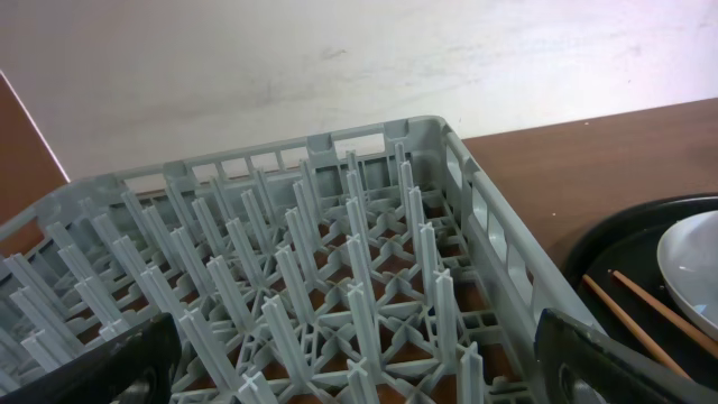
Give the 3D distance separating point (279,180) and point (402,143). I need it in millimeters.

160

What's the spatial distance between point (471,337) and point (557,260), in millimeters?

133

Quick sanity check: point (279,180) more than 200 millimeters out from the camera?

yep

